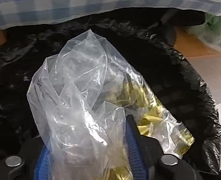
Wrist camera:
Query: Quick one: the spot at pixel (97, 54) nearer the lens than the spot at pixel (0, 66)? Yes or no?
Result: Yes.
Query: Tell me the depth offset from the spot at pixel (113, 136) to the spot at pixel (25, 46).
Result: Approximately 10.1 cm.
Query: Which is nearer in depth, the spot at pixel (194, 175) or the spot at pixel (108, 30)?
Result: The spot at pixel (194, 175).
Query: distance from the spot at pixel (194, 175) to the spot at pixel (97, 54)?
Result: Approximately 8.3 cm.
Query: Tell me if the spot at pixel (132, 17) is beyond 40 cm from the camera. Yes or no?
Result: No.
